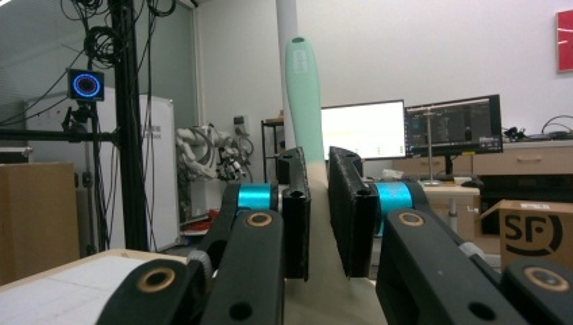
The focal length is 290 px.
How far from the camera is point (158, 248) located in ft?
7.922

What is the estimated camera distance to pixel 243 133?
3.576 meters

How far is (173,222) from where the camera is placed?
2562mm

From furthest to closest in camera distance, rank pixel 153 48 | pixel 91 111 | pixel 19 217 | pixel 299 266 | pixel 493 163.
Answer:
pixel 153 48 → pixel 493 163 → pixel 19 217 → pixel 91 111 → pixel 299 266

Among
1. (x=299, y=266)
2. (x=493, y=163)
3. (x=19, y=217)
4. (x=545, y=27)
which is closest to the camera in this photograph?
(x=299, y=266)

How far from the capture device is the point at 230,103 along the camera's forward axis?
3640 millimetres

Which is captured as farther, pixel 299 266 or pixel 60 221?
pixel 60 221

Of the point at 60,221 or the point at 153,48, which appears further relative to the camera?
the point at 153,48

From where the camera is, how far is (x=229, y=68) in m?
3.631

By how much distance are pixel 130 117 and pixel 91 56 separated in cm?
31.7

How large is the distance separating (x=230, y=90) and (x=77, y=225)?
223.3 cm

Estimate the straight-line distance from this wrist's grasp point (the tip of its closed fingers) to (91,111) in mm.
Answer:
1501

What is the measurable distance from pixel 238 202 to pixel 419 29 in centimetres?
323.8

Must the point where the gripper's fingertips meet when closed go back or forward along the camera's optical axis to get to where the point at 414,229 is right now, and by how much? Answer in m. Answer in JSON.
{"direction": "back", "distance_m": 0.048}

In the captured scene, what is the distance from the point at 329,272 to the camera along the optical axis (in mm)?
88

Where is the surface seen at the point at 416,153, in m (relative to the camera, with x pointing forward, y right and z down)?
(1.791, 0.795, -0.048)

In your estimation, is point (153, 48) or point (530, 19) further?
point (153, 48)

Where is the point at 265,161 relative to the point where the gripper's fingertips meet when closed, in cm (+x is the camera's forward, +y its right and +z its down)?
(328.4, -25.2, -0.5)

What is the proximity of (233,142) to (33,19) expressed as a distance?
6.668ft

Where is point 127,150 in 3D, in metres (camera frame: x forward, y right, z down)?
(1.396, -0.758, -0.051)

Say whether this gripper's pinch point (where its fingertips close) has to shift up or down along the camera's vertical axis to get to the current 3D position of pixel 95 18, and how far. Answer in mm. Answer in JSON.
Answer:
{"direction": "up", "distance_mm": 712}

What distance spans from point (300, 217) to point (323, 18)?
3.473 m

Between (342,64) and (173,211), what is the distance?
2208 mm

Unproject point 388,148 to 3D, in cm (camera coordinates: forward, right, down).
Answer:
(179.5, 62.2, -8.2)

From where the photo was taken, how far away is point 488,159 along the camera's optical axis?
2193mm

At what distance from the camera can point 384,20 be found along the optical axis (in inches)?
114.29

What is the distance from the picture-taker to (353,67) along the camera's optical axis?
119.70 inches
